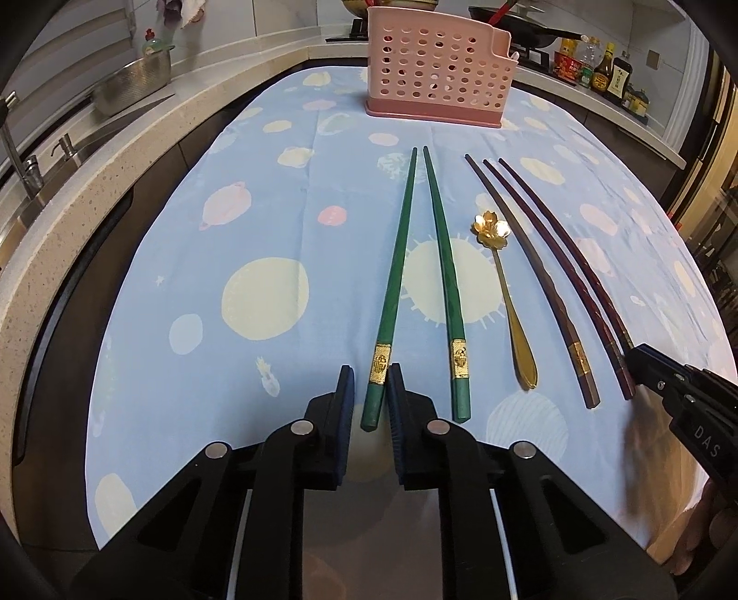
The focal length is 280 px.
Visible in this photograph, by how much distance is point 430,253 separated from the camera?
169mm

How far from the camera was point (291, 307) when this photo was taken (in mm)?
146

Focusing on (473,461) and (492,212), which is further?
(492,212)

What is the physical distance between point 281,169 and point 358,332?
0.164m

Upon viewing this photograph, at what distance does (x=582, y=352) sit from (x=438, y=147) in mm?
223

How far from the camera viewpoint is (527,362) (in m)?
0.128

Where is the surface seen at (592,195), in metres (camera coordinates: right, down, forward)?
(0.248, -0.115, 0.228)

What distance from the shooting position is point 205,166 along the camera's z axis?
227 mm

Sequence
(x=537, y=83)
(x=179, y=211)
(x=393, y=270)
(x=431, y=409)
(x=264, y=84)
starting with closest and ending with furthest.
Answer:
(x=431, y=409)
(x=393, y=270)
(x=179, y=211)
(x=264, y=84)
(x=537, y=83)

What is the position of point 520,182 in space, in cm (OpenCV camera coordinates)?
(14.1, -10.9, 22.1)

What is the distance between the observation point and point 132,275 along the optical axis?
15.9 cm

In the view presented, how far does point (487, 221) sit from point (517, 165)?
133 millimetres

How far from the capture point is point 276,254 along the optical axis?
6.50 inches

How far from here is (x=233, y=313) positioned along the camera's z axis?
142 millimetres

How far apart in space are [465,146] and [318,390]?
0.883ft

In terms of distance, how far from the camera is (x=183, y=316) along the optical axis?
140 mm

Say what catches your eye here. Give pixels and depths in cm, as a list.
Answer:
- outer green chopstick (392, 296): 15.1 cm

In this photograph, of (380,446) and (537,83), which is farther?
(537,83)
